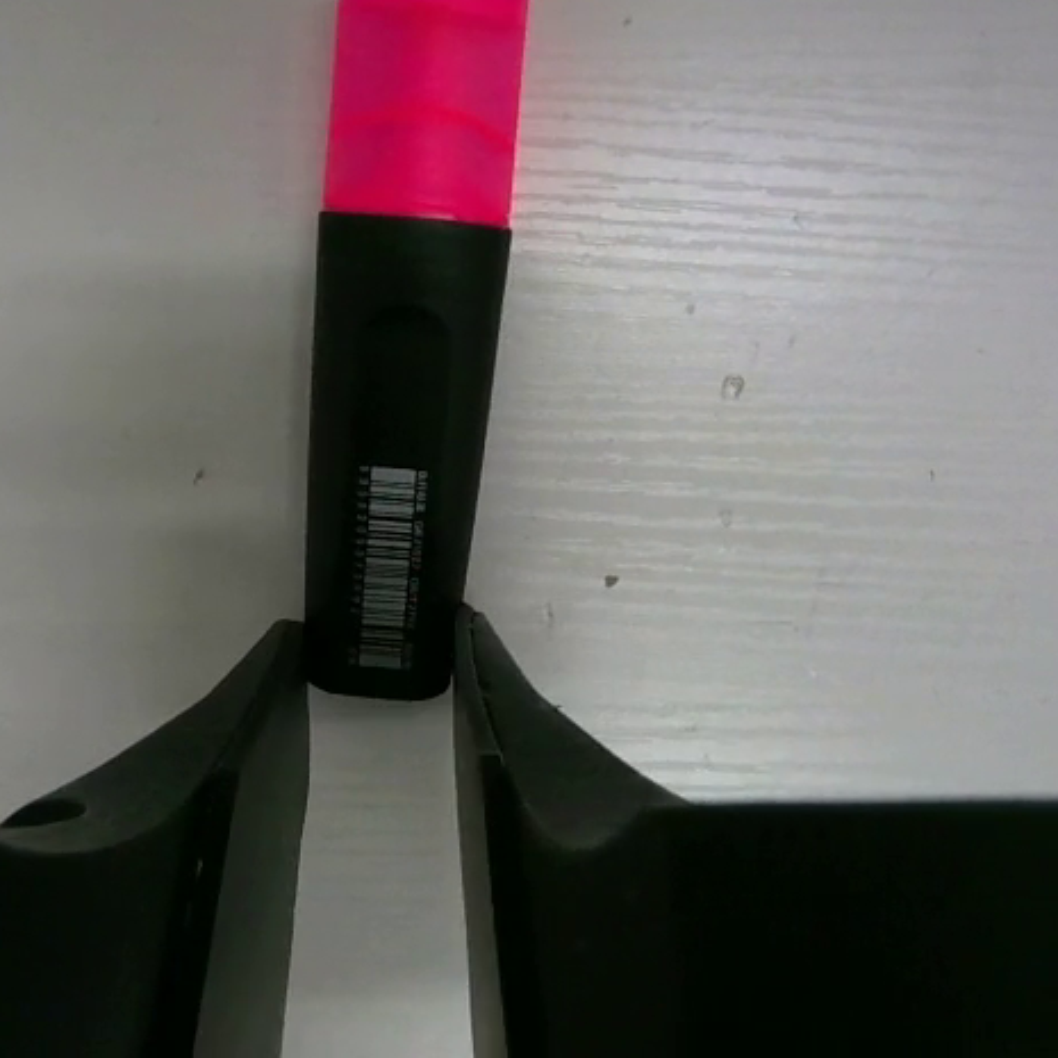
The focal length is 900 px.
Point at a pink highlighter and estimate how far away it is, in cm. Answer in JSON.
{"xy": [428, 35], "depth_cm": 11.6}
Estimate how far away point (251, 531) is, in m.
0.149
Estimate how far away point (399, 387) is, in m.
0.128
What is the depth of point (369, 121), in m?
0.119
